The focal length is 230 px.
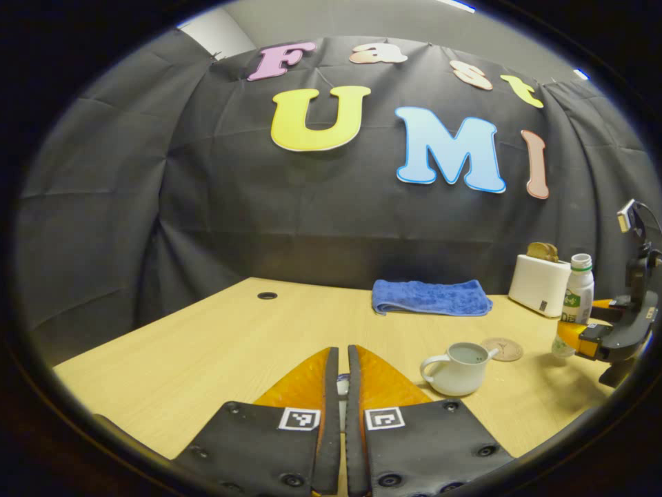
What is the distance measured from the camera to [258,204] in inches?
27.43

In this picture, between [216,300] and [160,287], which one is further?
[160,287]

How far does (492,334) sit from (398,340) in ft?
0.76

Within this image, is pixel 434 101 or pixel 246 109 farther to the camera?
pixel 246 109

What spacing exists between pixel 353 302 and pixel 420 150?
1.943 feet

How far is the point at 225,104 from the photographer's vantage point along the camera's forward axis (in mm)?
640

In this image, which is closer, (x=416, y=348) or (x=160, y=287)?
(x=416, y=348)

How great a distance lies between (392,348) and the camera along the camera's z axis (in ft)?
1.20

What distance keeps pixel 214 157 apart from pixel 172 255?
0.46m

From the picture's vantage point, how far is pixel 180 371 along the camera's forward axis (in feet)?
0.76

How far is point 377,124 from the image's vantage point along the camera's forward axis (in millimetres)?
637

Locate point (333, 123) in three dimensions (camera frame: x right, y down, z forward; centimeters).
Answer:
(0.3, -48.5, 64.3)

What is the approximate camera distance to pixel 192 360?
266 mm

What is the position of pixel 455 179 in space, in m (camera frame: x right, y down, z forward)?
(0.403, -0.262, 0.608)

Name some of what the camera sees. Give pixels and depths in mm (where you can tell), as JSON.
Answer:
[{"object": "white toaster", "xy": [540, 283]}, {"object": "white water bottle", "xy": [578, 296]}, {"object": "round coaster", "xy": [503, 348], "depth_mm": 294}, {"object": "white teapot", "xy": [456, 370], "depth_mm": 208}, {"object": "folded blue towel", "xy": [429, 296], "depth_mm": 558}, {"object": "table", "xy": [207, 344], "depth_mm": 324}]

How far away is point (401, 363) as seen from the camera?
314 mm

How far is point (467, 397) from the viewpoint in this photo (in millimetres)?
198

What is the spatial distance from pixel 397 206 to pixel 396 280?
0.27 metres
